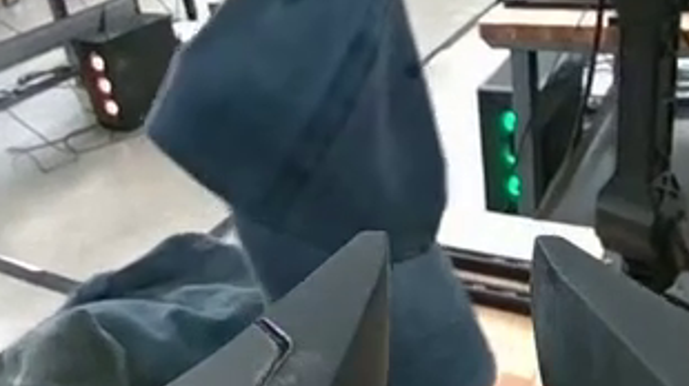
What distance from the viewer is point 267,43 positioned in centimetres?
26.1

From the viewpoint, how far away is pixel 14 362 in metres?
0.363

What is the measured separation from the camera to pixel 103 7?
3637mm

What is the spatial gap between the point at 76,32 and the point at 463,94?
1893mm

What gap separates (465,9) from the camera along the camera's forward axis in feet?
14.763

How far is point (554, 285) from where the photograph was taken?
0.093m

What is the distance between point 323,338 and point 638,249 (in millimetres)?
670

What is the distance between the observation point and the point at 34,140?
3692 millimetres

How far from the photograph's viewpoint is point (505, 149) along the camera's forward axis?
7.434 feet

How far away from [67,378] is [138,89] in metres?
3.420

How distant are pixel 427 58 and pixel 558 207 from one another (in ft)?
5.799

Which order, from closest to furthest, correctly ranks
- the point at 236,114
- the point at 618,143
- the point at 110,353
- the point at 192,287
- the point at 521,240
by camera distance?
1. the point at 236,114
2. the point at 110,353
3. the point at 192,287
4. the point at 618,143
5. the point at 521,240

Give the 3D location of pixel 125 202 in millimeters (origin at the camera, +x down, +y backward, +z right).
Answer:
(36, -3031, -889)

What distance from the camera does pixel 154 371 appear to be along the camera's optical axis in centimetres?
40.5

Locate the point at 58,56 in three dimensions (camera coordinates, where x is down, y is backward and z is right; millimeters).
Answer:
(-723, -3856, -1489)

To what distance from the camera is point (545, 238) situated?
0.103 metres

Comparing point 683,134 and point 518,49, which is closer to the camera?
point 518,49

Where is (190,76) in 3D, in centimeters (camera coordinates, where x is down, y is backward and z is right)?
(-4.2, -25.9, -5.4)

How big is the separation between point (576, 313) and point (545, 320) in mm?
13

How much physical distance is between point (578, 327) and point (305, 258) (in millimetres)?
189

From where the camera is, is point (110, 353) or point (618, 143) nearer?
point (110, 353)

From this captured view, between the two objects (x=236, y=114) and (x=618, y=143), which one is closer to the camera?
(x=236, y=114)

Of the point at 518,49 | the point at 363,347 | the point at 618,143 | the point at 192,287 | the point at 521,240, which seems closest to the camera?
the point at 363,347
